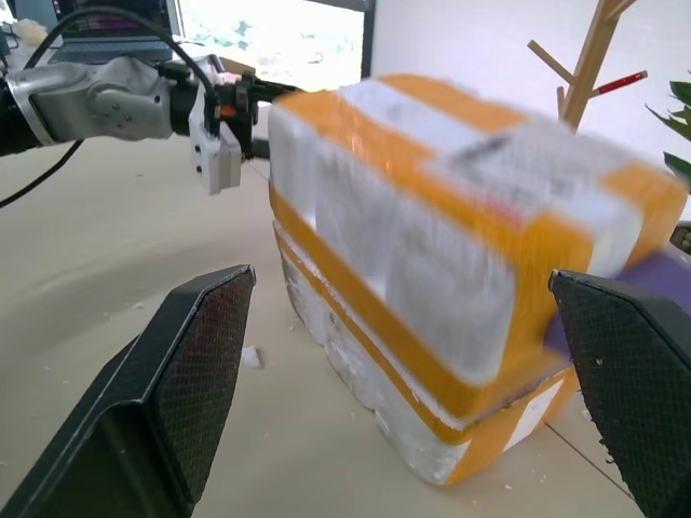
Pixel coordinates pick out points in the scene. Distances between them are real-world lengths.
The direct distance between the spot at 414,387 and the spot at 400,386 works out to 18 mm.
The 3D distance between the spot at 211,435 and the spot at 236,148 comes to 312 mm.
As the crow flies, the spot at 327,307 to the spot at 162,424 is 272 mm.
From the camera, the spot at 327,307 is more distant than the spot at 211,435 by 256 mm.
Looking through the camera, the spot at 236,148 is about 354 mm away.
